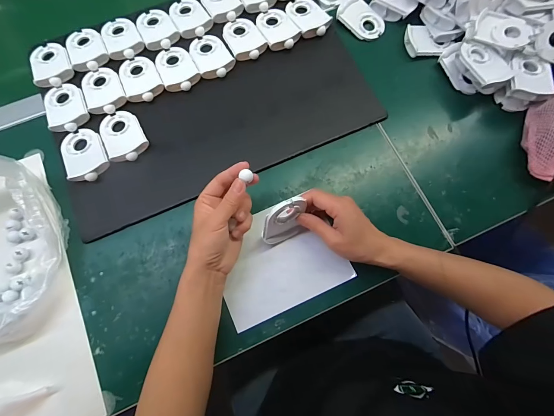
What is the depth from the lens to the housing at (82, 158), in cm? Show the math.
Edges: (87, 128), (87, 181)
Actual size across the line of sight ≈ 7.9 cm
Apparent size = 181 - 128 = 53 px
Focal length ≈ 280 px
Depth = focal length · actual size / apparent size = 280 · 7.9 / 53 = 41.7 cm
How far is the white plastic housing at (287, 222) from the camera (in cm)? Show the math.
Edges: (262, 230), (306, 209)
Actual size across the line of sight ≈ 6.2 cm
Apparent size = √((306 - 262)² + (230 - 209)²) = 49 px
Depth = focal length · actual size / apparent size = 280 · 6.2 / 49 = 35.4 cm
